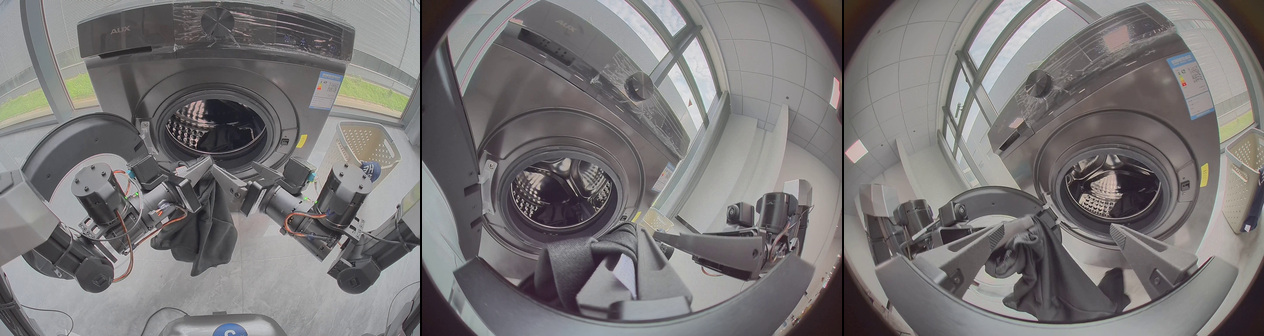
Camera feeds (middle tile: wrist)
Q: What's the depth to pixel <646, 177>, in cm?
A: 33.4 centimeters
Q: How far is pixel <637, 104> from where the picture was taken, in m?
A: 0.213 meters
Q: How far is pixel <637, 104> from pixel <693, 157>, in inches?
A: 75.2 inches
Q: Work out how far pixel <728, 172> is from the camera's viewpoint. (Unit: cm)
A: 177.1 centimeters
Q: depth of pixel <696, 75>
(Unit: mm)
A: 1194 millimeters
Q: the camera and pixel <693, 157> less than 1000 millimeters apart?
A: No
